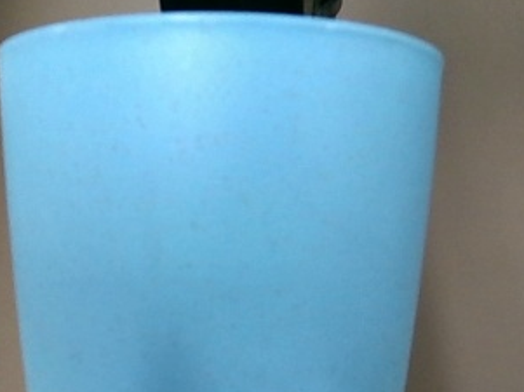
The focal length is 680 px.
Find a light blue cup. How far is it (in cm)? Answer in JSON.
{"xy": [220, 171], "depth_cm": 10.4}
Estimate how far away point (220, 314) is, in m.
0.111
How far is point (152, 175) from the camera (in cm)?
10.5
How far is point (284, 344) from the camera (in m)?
0.115
